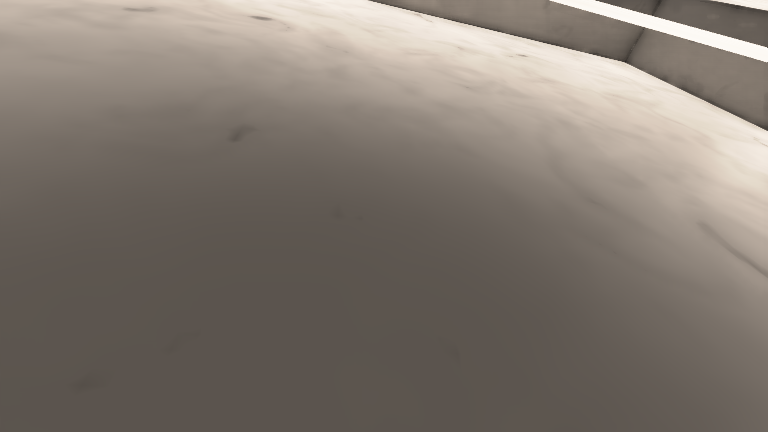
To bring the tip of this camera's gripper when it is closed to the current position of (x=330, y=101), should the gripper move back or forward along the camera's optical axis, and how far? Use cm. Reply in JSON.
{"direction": "back", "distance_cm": 2.3}

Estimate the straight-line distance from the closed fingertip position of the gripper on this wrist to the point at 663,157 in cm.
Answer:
11.1

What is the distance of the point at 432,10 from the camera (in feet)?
1.028

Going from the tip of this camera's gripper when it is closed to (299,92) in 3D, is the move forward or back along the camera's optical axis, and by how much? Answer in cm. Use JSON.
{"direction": "back", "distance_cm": 2.3}

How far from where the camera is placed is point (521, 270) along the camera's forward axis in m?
0.065

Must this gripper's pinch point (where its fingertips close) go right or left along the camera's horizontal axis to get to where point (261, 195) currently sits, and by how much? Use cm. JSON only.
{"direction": "left", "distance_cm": 2.2}

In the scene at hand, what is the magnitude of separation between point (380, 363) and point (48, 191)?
0.058 metres

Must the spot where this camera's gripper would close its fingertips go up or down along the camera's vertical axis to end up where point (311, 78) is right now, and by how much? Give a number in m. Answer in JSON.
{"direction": "up", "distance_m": 0.046}

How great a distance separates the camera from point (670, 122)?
18.6cm

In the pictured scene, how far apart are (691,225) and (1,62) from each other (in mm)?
179

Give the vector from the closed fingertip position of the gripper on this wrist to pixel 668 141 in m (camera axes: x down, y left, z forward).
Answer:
(-0.031, -0.126, 0.023)

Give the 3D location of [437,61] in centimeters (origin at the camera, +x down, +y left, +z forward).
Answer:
(-7.9, -2.7, 18.2)

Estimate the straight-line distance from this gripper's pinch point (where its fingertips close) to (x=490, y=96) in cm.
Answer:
7.1

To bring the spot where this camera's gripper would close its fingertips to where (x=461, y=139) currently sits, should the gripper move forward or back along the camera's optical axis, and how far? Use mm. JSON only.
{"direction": "back", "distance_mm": 25}

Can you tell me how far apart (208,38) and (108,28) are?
30 millimetres

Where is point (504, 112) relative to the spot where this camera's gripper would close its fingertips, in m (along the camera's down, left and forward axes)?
(-0.039, -0.048, 0.005)

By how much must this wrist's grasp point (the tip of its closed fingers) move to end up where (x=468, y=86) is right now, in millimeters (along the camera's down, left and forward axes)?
(-56, -38, 24)

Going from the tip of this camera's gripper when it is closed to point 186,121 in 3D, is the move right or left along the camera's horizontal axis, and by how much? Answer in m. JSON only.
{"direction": "left", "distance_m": 0.045}

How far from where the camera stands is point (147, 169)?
0.065 m

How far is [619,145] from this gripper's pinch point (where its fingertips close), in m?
0.095
